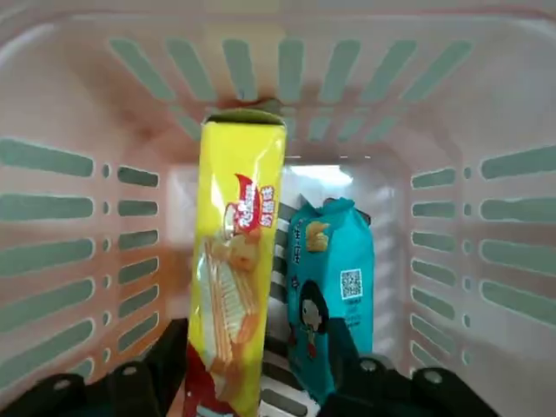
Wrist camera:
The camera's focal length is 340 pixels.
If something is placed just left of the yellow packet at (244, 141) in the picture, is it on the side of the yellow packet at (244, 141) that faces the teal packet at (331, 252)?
no
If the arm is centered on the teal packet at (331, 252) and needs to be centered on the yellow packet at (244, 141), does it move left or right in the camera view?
left
